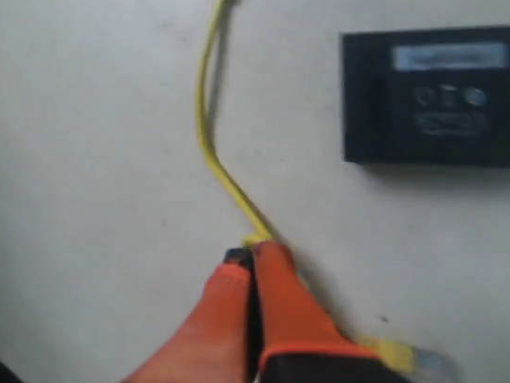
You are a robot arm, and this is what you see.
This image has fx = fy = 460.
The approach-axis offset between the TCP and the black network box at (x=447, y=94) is 7.8 cm.
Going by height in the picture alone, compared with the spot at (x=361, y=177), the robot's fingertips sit lower.
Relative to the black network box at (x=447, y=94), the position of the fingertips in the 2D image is lower.
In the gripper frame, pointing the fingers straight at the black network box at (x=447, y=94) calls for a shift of 7.7 cm right and 3.4 cm up.
